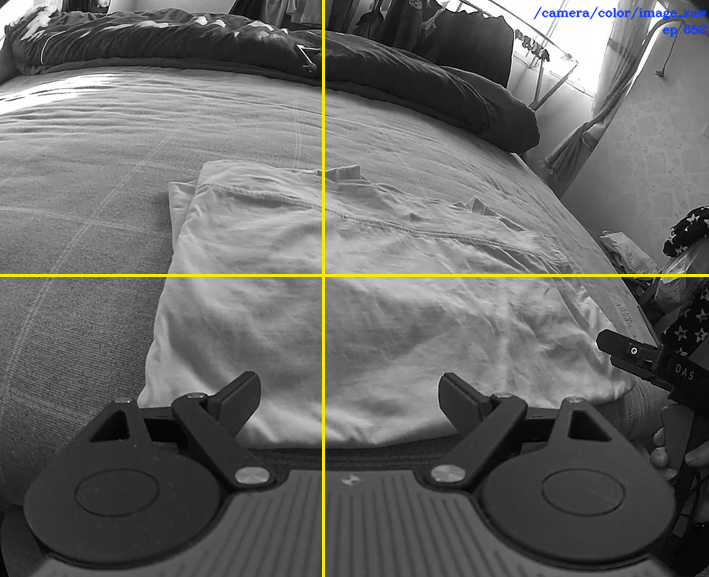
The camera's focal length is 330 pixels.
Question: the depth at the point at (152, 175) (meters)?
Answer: 0.258

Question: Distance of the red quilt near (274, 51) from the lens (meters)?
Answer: 0.648

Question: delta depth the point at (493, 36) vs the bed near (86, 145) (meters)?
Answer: 1.124

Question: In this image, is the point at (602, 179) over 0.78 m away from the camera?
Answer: yes

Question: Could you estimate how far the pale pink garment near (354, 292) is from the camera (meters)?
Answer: 0.220

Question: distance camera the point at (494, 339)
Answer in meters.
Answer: 0.238

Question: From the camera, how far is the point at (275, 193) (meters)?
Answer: 0.268

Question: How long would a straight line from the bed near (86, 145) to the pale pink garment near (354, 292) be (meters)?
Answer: 0.351

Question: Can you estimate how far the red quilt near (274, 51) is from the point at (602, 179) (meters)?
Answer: 1.833

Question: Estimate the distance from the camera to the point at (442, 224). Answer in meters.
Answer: 0.340

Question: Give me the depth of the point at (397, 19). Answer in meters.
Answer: 1.190

